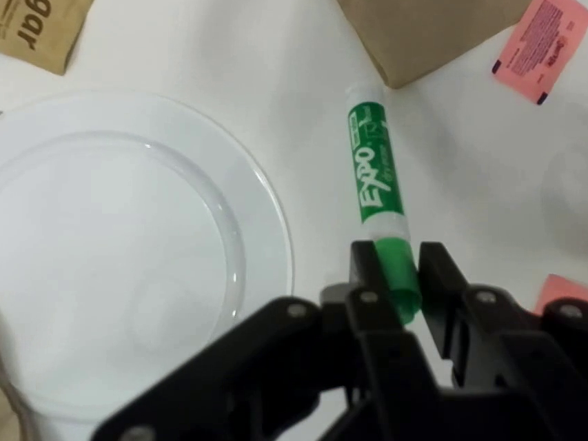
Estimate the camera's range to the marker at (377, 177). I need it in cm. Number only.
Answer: 19.7
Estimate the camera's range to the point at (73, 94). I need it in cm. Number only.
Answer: 25.3
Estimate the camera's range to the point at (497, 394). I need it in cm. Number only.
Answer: 9.5
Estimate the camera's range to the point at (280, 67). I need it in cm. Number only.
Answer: 26.3
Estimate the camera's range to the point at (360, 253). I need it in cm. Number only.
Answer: 15.7
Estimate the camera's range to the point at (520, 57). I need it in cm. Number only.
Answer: 27.1
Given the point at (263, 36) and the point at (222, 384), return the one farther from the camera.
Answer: point at (263, 36)
